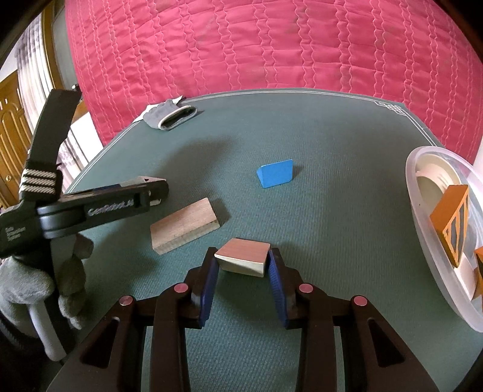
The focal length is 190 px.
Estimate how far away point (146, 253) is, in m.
0.148
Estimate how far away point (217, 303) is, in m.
0.112
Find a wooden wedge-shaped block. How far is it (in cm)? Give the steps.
Position in the image: (240, 256)
Edge pixels: (217, 251), (266, 260)
Span in the image = √((266 - 217)² + (260 - 251)²) = 50 px
Real span ≈ 3.1 cm
Depth = focal length × real span / span in the image = 190 × 3.1 / 50 = 11.8 cm
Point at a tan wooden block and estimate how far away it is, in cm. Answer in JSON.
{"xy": [193, 221], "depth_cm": 14.6}
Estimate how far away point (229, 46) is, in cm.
35.2
